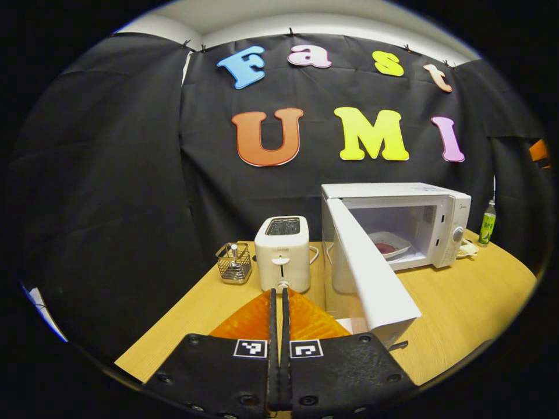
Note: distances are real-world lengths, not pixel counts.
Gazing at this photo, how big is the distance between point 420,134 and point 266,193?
78.8 centimetres

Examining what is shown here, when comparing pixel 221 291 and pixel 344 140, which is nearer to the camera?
pixel 221 291

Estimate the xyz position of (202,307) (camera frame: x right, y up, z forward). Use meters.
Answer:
(-0.171, -0.243, 0.331)

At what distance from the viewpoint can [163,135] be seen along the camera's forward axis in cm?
57.9

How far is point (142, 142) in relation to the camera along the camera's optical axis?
20.19 inches

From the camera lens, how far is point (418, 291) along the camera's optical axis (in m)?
0.301

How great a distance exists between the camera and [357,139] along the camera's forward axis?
2.212ft

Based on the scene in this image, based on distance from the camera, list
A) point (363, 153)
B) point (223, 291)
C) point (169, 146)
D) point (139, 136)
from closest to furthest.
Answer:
point (223, 291) → point (139, 136) → point (169, 146) → point (363, 153)

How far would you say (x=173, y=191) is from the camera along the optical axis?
648 millimetres

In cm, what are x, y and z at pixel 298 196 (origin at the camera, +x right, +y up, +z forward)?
(7.4, 5.8, 72.0)

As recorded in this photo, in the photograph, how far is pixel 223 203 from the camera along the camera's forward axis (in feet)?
2.417

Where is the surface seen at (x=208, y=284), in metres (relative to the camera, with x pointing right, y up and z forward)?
(-0.185, -0.220, 0.421)

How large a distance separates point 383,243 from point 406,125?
2.104 feet

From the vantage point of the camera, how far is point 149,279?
0.559 metres

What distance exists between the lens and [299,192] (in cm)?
71.8

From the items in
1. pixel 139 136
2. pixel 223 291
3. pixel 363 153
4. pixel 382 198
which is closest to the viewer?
pixel 382 198

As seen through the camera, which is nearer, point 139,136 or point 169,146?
point 139,136

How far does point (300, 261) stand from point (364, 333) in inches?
11.71

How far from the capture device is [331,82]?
2.046 ft

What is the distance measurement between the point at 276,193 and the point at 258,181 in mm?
87

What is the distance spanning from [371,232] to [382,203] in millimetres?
220

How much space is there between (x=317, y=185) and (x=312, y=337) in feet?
2.226

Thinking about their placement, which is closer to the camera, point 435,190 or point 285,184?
point 435,190
